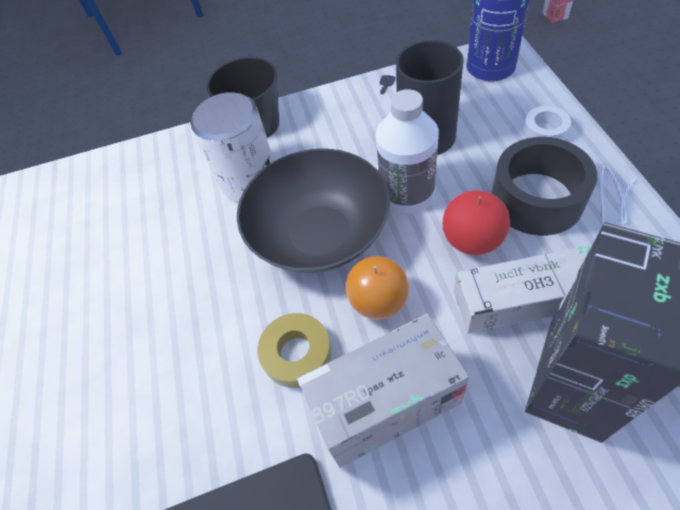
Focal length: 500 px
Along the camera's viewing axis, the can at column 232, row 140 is 52.8 centimetres out.
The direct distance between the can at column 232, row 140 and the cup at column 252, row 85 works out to 18.3 centimetres.
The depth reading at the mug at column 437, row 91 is 53.7 centimetres.
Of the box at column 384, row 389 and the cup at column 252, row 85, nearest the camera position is the box.
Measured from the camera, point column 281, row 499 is 41.5 centimetres away.
